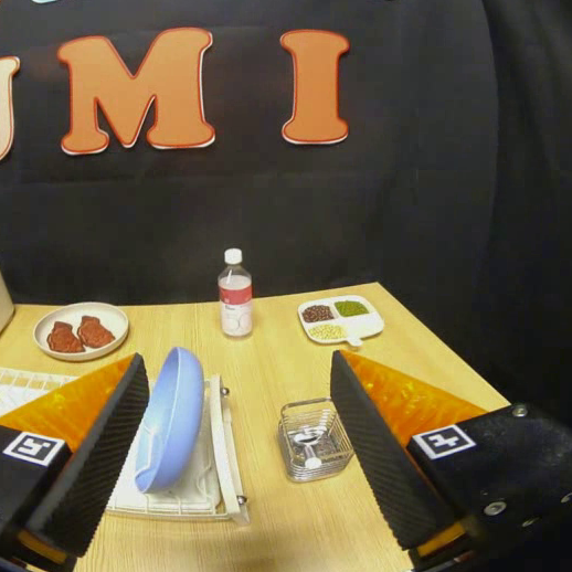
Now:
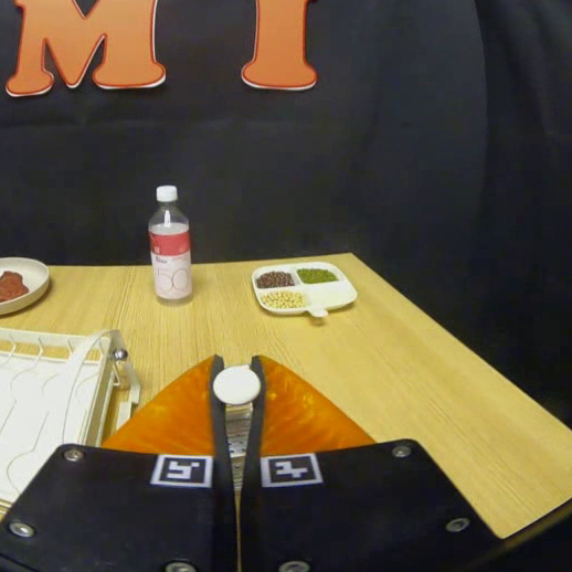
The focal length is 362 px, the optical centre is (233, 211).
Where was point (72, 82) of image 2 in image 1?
[127, 142]
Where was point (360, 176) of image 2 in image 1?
[385, 216]
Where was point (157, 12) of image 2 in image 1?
[202, 72]
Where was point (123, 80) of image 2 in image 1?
[176, 140]
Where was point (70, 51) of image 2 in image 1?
[122, 111]
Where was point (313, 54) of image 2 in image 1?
[344, 108]
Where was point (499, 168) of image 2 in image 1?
[507, 203]
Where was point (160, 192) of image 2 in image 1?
[227, 255]
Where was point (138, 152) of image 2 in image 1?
[190, 204]
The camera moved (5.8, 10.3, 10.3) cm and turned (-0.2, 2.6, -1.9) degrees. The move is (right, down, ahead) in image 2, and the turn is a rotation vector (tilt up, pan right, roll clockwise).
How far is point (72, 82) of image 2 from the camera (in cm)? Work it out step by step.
Same point in image 1: (127, 142)
Lens distortion: too large to triangulate
Depth ≈ 60.3 cm
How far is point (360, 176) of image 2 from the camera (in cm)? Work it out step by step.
Same point in image 1: (385, 216)
Lens distortion: too large to triangulate
Depth ≈ 69.7 cm
